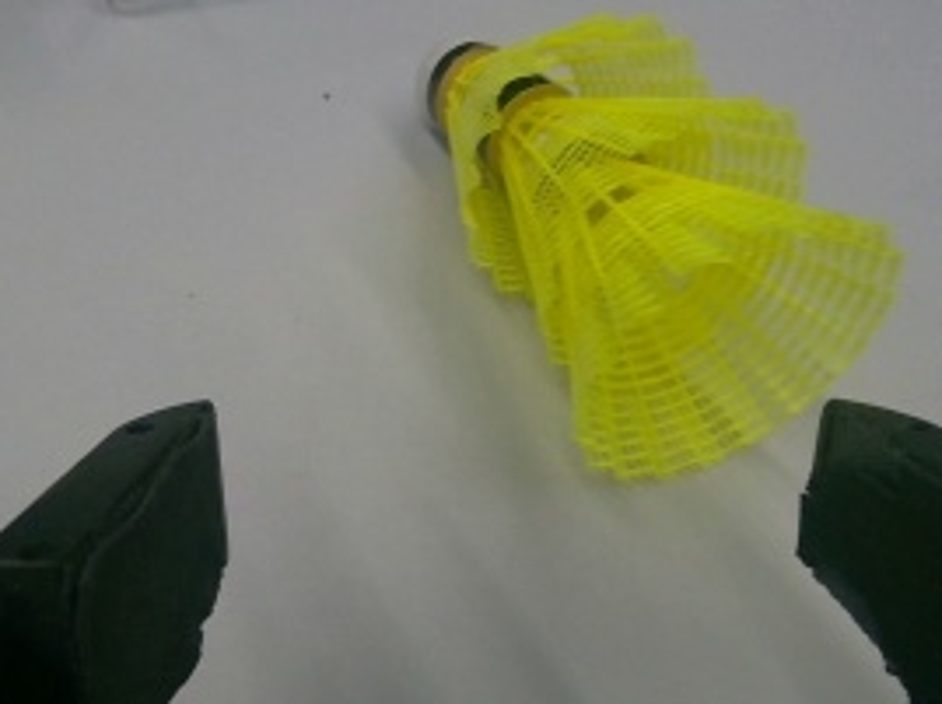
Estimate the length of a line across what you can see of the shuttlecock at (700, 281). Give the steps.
Physical span ≈ 9.7 cm
Edge pixels: (559, 33), (779, 419)
Span in pixels = sqrt((779 - 559)^2 + (419 - 33)^2) = 444 px
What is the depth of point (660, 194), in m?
0.141
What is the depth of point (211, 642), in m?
0.131
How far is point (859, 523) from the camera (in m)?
0.087
